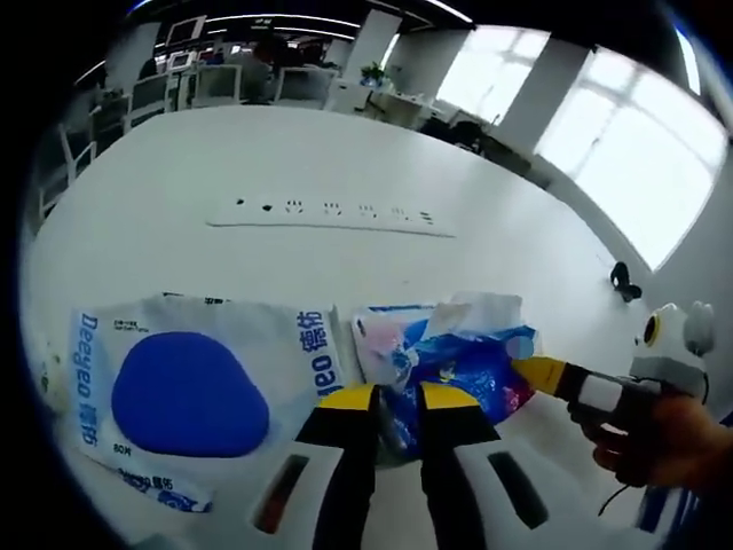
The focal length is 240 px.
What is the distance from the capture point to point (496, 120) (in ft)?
7.688

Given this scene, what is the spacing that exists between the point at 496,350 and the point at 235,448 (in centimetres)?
18.3

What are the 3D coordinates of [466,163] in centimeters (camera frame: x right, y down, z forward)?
(23.5, -36.5, 65.0)

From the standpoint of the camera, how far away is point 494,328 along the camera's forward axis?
0.168 metres

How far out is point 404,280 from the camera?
222 mm

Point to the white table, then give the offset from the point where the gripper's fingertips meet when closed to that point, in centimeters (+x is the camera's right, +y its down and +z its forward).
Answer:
(344, 160), offset (-7.1, -24.9, 23.0)

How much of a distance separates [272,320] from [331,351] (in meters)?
0.044

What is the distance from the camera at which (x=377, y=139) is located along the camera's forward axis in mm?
502

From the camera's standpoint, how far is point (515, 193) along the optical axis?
66.1 centimetres

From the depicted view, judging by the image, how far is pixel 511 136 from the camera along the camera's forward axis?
220.8 cm

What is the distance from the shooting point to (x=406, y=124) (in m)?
2.693

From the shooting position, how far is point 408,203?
324 millimetres

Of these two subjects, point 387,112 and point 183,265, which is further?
point 387,112

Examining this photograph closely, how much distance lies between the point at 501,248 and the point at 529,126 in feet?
8.926

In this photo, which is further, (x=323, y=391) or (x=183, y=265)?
(x=183, y=265)

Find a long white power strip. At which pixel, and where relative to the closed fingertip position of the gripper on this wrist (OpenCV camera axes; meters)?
(331,214), offset (-0.060, -0.124, 0.124)

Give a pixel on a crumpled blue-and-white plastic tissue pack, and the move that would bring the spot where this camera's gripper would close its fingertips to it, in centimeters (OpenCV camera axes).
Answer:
(458, 356), offset (4.8, -0.2, 2.6)

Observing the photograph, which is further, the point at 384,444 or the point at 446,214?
the point at 446,214

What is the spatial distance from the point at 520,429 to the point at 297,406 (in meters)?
0.176

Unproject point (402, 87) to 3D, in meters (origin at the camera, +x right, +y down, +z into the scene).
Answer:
(0.273, -4.123, 3.895)
